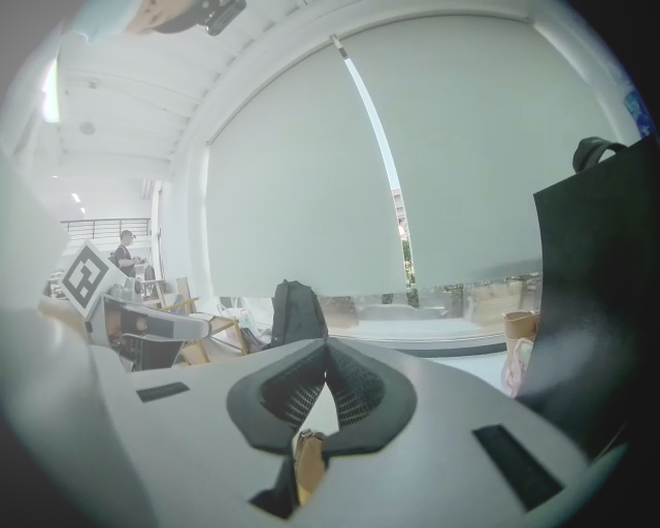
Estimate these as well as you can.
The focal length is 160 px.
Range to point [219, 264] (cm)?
128.5 centimeters from the camera.
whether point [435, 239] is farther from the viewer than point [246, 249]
No
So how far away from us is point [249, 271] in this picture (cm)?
The depth is 108.3 centimeters.
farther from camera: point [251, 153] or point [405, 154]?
point [251, 153]
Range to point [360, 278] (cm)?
Approximately 74.3 centimeters.
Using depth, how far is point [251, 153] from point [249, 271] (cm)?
Roughly 93.1 centimeters.
